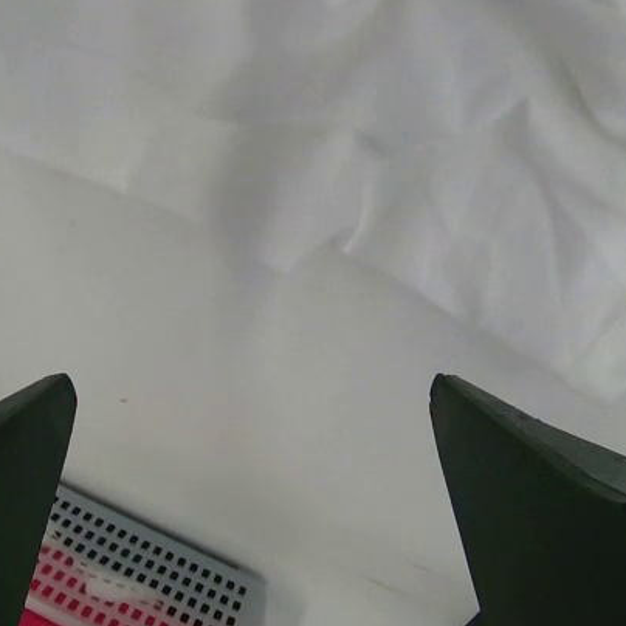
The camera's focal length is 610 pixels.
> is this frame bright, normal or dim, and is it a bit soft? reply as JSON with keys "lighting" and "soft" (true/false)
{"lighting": "dim", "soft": true}
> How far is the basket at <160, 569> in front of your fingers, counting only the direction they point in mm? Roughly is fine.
61
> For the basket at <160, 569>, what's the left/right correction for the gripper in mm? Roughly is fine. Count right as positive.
-72
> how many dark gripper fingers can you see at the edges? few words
two fingers
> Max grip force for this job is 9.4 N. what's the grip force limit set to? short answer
9.4 N
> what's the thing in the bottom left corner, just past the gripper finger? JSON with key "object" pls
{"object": "grey basket with square holes, something red showing through"}
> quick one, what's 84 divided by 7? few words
it's 12
